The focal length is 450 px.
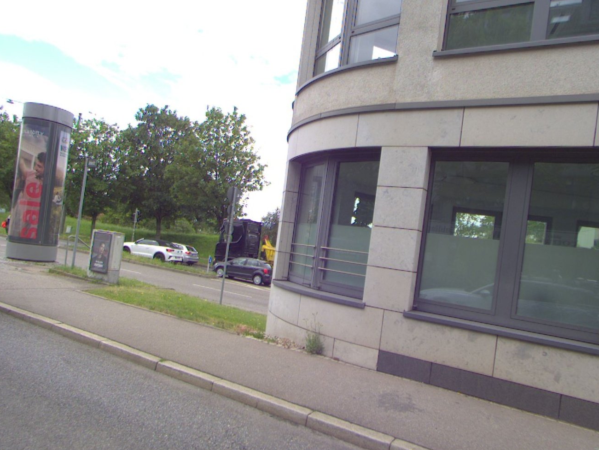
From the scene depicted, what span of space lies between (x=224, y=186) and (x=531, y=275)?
27980mm

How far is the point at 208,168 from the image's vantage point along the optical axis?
105 ft

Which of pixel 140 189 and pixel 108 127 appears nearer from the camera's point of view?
pixel 108 127

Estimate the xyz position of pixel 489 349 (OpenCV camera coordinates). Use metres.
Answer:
(2.13, 1.34, 5.03)

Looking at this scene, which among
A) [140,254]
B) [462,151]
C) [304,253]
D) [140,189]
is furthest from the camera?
[140,189]

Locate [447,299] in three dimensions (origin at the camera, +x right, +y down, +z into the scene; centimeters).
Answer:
(182, 88, 552)

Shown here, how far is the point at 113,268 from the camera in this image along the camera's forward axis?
10.6 meters

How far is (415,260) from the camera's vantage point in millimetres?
5584

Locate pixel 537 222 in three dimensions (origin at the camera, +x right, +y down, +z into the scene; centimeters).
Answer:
(269, -3, 511)

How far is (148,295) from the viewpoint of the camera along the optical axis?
9842 mm

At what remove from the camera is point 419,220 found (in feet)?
18.4

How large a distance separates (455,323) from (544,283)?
1.06 meters

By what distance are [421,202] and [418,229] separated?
0.32 m

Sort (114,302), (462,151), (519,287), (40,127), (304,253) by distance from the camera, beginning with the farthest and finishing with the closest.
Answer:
(40,127), (114,302), (304,253), (462,151), (519,287)

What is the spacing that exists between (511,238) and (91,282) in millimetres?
9043

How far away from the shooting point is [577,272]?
4888mm

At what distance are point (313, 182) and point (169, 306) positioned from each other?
3535 millimetres

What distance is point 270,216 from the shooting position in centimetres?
4176

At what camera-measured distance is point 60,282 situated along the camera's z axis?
32.7 feet

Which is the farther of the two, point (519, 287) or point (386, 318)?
point (386, 318)

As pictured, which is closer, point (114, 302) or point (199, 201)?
point (114, 302)

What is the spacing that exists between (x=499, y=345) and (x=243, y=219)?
3202cm

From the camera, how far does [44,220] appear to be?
14.6m
